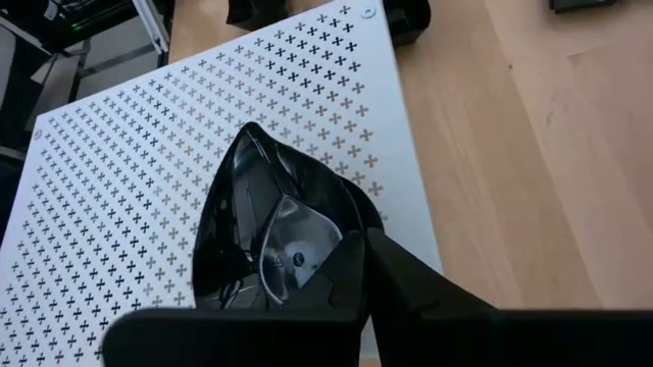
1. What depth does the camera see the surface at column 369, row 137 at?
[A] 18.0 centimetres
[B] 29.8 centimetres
A
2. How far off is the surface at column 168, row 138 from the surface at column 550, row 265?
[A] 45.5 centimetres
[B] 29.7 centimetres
B
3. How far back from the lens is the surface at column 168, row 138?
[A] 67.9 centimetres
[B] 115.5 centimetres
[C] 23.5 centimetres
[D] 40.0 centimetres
C
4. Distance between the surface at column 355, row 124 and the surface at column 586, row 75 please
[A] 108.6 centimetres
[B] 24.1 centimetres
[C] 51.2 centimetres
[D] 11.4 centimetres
B
